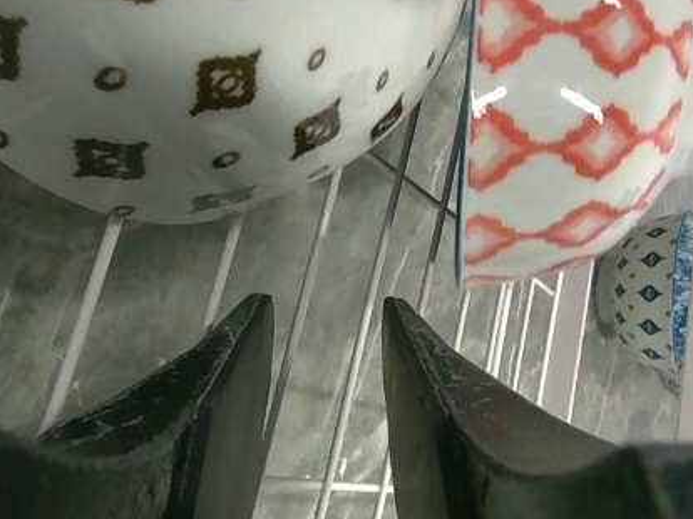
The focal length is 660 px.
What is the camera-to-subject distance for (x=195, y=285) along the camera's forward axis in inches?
7.23

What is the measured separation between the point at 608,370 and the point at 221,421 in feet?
1.539

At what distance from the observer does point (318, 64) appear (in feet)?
0.283

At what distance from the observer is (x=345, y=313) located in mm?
239

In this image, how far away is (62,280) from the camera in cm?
15.2

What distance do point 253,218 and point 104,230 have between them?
5.1cm

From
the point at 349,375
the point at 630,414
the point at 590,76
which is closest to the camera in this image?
the point at 590,76

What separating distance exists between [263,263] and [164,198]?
0.103 meters

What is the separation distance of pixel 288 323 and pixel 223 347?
105 millimetres

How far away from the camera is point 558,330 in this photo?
414 millimetres

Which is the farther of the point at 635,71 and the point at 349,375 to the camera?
the point at 349,375

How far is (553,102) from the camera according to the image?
0.122 metres

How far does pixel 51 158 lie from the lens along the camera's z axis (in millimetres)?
91

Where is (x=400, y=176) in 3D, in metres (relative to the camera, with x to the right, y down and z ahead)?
(0.021, -0.033, 0.257)

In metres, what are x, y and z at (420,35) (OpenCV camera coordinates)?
(0.011, -0.034, 0.098)

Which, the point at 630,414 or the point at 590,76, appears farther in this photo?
the point at 630,414

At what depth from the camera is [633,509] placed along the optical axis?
0.034 meters

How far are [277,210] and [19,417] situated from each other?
0.095 meters

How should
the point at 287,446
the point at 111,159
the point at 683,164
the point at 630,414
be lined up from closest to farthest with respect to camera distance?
the point at 111,159 < the point at 683,164 < the point at 287,446 < the point at 630,414

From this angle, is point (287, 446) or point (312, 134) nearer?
point (312, 134)

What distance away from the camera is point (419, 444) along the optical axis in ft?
0.254

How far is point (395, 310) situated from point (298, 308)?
84 mm

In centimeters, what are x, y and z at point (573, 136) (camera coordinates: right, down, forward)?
(4.4, -2.4, 12.6)
